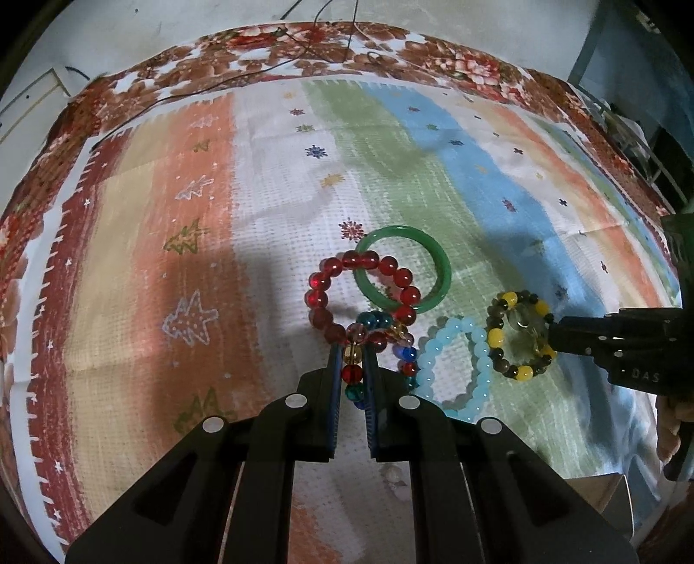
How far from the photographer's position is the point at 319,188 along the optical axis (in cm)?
22.6

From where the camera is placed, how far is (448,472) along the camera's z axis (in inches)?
1.93

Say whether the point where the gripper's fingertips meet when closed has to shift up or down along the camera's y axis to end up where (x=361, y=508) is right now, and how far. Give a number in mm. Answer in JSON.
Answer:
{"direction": "down", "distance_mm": 89}

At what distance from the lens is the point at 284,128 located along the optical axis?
0.910ft

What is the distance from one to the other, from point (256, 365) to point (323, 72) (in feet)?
1.75

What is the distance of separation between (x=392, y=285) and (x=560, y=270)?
201mm

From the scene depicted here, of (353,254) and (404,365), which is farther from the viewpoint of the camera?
(353,254)

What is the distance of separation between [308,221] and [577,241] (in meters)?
0.34

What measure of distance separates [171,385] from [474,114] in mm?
596

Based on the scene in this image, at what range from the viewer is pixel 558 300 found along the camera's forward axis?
0.21m

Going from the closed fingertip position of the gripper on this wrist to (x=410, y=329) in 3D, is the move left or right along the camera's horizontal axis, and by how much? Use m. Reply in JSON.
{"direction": "right", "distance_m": 0.040}

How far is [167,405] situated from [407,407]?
0.470 feet

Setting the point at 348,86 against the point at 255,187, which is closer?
the point at 255,187

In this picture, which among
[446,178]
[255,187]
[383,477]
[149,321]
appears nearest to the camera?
[383,477]

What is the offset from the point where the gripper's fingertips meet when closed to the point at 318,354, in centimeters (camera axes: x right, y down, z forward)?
(-2.0, 0.6, 2.7)

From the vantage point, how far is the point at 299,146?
25.8 cm

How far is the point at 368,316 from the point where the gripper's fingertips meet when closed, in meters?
0.04

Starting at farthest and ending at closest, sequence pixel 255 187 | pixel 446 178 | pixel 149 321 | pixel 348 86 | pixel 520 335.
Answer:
pixel 348 86 → pixel 446 178 → pixel 255 187 → pixel 520 335 → pixel 149 321

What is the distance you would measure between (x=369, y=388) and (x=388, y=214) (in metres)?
0.17

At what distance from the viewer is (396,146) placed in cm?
28.3

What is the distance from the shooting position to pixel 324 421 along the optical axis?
0.241ft

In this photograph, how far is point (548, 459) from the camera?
0.428 ft

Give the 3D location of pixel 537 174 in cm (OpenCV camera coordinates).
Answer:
(29.5, -17.9, 32.0)

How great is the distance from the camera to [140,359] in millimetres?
133

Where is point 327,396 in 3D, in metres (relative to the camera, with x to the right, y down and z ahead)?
(-0.008, 0.037, 0.084)

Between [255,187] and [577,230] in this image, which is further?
[577,230]

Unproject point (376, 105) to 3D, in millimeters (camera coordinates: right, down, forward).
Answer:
(39, -278, 340)
